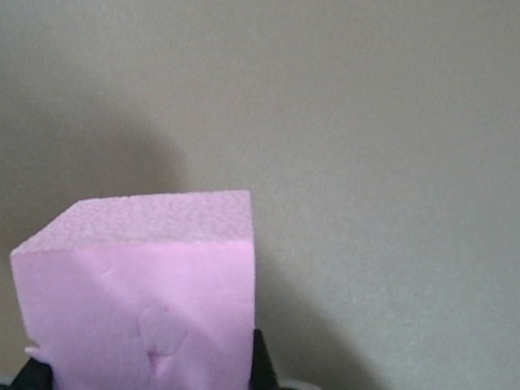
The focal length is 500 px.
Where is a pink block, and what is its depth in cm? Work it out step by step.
Pixel: (136, 285)
Edge pixels: (31, 339), (252, 330)
Apparent size = √((252 − 31)² + (339 − 330)²) = 221 px
Real size ≈ 5.5 cm
Depth = focal length × real size ÷ apparent size = 500 × 5.5 ÷ 221 = 12.4 cm
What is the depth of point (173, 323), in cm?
11.8
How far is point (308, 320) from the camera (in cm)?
24.0
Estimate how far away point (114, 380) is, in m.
0.124
